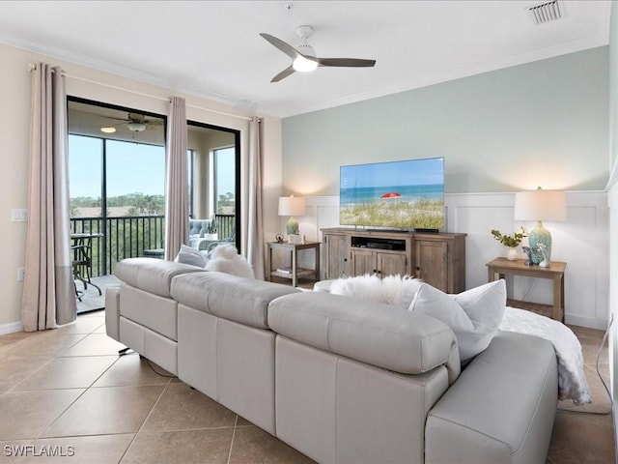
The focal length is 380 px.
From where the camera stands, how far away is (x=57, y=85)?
357 centimetres

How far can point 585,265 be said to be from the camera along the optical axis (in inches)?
138

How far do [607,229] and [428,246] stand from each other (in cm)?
157

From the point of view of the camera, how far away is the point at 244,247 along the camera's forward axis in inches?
223

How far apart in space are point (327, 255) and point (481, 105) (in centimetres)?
252

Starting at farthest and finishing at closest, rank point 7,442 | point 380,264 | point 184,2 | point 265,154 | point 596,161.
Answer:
point 265,154 → point 380,264 → point 596,161 → point 184,2 → point 7,442

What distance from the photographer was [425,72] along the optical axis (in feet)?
14.0

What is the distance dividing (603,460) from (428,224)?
2.84m

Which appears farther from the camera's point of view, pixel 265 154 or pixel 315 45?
pixel 265 154

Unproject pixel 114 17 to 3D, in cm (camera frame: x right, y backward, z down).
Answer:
(-157, -305, -172)

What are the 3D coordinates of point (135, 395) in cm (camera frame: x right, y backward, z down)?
(-103, -224, 97)

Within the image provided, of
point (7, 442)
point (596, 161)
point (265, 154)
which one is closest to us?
point (7, 442)

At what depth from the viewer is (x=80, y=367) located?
2.65 m

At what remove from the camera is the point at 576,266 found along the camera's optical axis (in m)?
3.55

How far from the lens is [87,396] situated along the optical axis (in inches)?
88.0

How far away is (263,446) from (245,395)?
0.90 feet

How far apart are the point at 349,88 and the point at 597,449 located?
4301 millimetres

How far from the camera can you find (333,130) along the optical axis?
5.43 metres

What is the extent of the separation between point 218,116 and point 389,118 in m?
2.31

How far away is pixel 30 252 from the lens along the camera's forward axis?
11.3 feet

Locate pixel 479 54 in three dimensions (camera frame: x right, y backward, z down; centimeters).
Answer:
(170, -379, -177)

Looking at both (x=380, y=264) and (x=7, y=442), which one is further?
(x=380, y=264)

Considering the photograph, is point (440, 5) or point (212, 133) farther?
point (212, 133)
